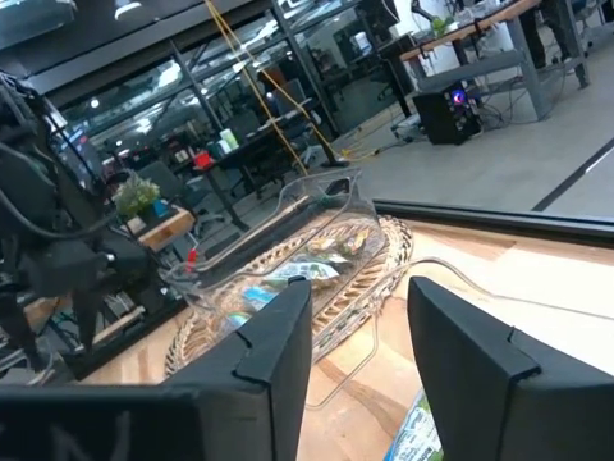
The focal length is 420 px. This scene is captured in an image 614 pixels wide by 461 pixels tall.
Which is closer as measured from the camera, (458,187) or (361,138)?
(458,187)

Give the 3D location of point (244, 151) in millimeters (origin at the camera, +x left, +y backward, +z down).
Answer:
(691, -4743, -886)

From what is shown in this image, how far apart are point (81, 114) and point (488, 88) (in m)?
4.06

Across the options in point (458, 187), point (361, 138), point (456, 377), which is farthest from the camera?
point (361, 138)

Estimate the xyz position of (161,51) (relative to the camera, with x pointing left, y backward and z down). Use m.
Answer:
(1.569, -4.581, -1.937)

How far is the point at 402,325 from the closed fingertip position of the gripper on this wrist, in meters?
0.31

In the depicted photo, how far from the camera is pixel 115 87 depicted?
4535 mm

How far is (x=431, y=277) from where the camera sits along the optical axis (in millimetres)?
440

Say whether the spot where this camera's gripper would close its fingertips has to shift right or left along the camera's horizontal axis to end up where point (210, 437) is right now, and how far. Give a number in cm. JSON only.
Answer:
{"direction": "left", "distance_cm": 2.5}

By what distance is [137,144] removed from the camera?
465.3 centimetres

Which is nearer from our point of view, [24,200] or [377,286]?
[24,200]

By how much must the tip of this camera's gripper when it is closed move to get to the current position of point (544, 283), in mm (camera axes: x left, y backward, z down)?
(-187, -237, 28)

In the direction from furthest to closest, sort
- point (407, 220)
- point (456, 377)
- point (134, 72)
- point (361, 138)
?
1. point (361, 138)
2. point (134, 72)
3. point (407, 220)
4. point (456, 377)

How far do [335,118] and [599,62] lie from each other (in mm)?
2790

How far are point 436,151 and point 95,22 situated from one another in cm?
365.3

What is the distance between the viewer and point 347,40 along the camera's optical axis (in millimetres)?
5007

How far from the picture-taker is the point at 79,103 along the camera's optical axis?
4465 mm

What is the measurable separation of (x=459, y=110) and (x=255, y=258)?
10.736 feet

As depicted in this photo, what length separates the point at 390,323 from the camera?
40.9cm

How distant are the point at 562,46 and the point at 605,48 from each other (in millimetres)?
906

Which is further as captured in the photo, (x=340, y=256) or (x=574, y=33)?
(x=574, y=33)

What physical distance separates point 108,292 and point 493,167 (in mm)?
2886

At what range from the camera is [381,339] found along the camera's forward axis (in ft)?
1.29

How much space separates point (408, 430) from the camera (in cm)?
25.1

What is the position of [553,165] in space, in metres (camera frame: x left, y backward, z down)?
(-1.487, -2.426, -0.390)

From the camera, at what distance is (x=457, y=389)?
7.6cm

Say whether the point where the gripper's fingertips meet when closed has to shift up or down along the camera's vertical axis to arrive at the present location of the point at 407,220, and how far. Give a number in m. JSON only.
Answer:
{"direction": "up", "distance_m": 0.032}
